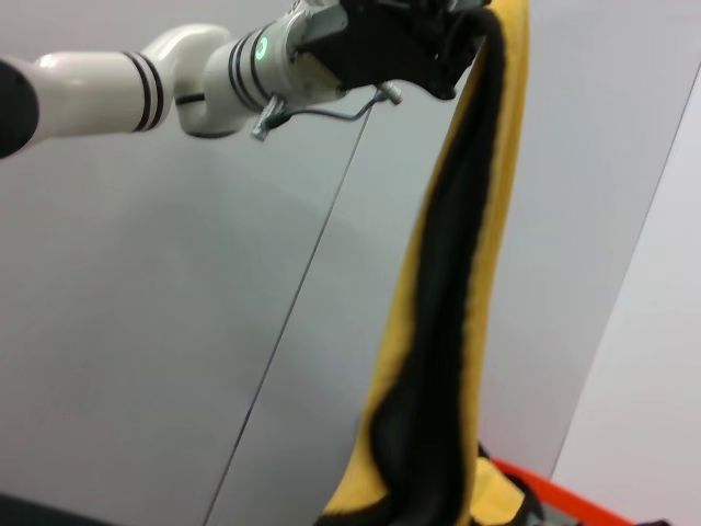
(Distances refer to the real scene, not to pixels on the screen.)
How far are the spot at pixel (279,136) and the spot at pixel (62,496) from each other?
Roughly 39.9 cm.
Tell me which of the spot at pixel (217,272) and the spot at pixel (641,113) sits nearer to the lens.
The spot at pixel (217,272) is nearer.
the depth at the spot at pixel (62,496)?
Roughly 61.8 cm from the viewpoint.
